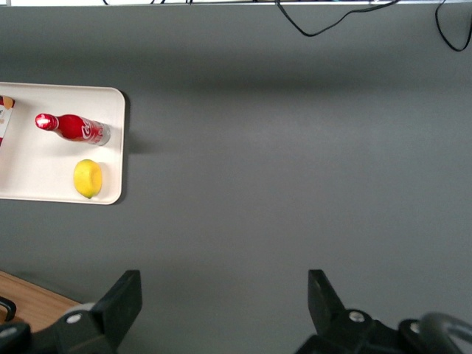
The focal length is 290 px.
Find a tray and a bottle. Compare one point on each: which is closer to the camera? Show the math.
Tray: pixel (38, 160), depth ≈ 66.1 cm
Bottle: pixel (74, 128), depth ≈ 52.7 cm
Compare the depths: 52.7 < 66.1
Closer to the camera: bottle
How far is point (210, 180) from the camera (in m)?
0.655
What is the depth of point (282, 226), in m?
0.655
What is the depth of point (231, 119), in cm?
65.3
